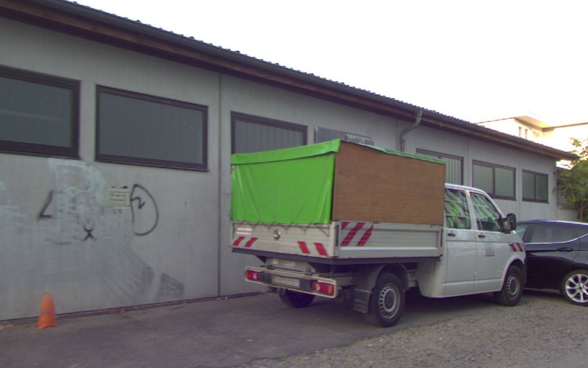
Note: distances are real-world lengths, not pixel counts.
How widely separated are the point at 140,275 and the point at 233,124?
293 cm

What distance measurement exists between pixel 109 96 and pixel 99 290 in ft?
8.54

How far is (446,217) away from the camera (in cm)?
720

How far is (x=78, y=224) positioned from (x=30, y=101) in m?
1.62

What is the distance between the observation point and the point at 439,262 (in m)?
7.14

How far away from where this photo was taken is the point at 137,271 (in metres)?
6.94

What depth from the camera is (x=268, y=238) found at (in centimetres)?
639

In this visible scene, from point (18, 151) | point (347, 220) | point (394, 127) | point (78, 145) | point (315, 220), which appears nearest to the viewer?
point (347, 220)

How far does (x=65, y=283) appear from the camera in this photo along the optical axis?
6188mm

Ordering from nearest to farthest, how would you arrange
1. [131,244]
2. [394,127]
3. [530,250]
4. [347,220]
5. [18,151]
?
[347,220]
[18,151]
[131,244]
[530,250]
[394,127]

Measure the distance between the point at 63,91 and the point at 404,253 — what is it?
487 cm

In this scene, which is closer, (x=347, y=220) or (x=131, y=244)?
(x=347, y=220)

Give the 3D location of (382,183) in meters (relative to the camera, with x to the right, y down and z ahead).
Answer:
(1.06, 0.01, 6.09)

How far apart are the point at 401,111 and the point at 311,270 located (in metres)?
6.56

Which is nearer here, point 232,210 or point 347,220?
point 347,220

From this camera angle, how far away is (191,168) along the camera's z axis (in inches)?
303

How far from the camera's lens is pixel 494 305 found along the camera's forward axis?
27.0 ft

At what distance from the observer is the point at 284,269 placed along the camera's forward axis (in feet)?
21.2

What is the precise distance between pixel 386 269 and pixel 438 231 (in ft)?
2.87

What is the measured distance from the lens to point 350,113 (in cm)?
1065

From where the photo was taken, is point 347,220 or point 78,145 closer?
point 347,220

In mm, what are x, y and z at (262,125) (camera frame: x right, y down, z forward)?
(-583, -992, 8928)

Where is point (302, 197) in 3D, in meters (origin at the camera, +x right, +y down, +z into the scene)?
(0.09, 0.16, 5.97)
